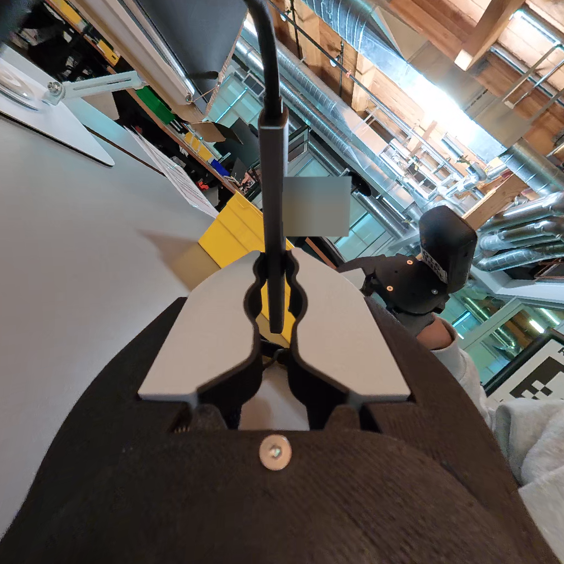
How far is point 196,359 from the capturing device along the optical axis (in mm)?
73

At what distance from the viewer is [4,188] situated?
17.4 centimetres

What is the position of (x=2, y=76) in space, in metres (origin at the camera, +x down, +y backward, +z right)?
(-0.214, -0.265, -0.290)

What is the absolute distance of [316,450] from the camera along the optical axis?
0.170 ft

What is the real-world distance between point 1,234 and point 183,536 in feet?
0.615

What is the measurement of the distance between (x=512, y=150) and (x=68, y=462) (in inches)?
125.24

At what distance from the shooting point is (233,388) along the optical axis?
71mm

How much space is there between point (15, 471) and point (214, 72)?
457mm

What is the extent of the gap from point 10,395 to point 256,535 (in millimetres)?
114

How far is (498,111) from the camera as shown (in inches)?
85.96

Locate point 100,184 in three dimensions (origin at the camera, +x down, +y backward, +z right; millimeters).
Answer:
(-111, -295, -205)

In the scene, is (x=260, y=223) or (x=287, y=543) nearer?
(x=287, y=543)

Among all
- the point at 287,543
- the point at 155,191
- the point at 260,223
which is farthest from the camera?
the point at 155,191

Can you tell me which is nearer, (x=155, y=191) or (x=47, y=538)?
(x=47, y=538)

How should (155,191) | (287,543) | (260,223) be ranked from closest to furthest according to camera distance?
1. (287,543)
2. (260,223)
3. (155,191)

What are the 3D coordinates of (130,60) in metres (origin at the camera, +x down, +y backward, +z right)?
(-0.233, -0.269, -0.159)

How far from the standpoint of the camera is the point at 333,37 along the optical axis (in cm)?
408.5

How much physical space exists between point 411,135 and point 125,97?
149.60 inches

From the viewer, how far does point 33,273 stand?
147 millimetres

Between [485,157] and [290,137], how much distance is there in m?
2.243

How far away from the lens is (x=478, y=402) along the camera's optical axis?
0.354m

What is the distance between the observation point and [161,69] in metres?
0.283
